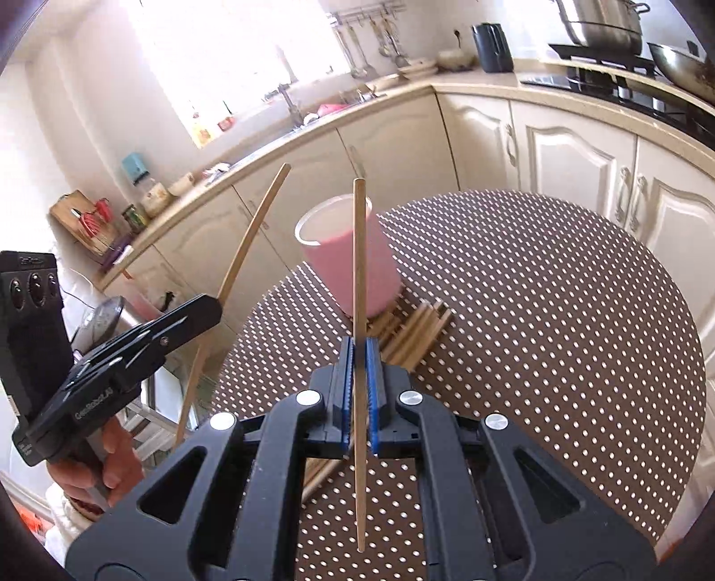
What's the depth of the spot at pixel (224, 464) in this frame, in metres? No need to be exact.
0.05 m
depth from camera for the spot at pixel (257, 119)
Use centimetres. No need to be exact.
126 cm
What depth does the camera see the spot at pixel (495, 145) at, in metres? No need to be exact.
0.79 m
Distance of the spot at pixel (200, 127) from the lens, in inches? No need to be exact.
47 in
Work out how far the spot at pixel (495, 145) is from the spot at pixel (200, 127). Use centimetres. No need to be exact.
146 cm
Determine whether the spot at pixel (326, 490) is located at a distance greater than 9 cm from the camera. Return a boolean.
True
